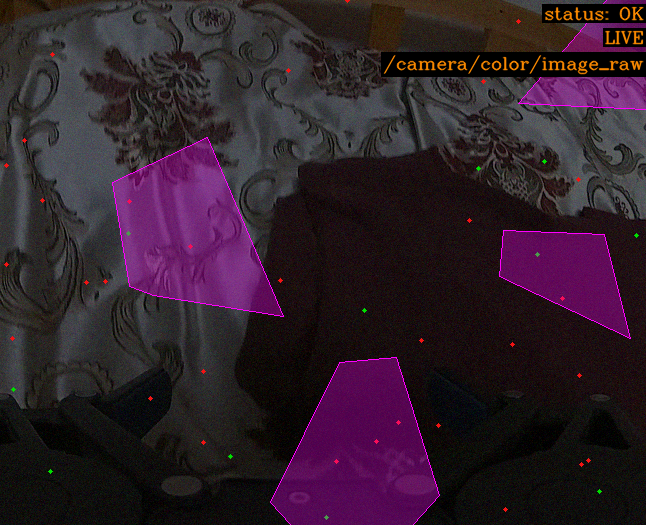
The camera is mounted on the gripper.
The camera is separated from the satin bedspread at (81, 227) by 234 millimetres.
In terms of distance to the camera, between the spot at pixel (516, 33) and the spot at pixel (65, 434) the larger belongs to the spot at pixel (516, 33).
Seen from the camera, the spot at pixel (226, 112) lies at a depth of 373 millimetres.
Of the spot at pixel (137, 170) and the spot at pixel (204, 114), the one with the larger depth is the spot at pixel (204, 114).
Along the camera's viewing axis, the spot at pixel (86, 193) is 248 millimetres out.
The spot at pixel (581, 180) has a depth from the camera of 385 millimetres.
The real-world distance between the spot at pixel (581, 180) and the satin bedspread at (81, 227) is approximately 493 millimetres.
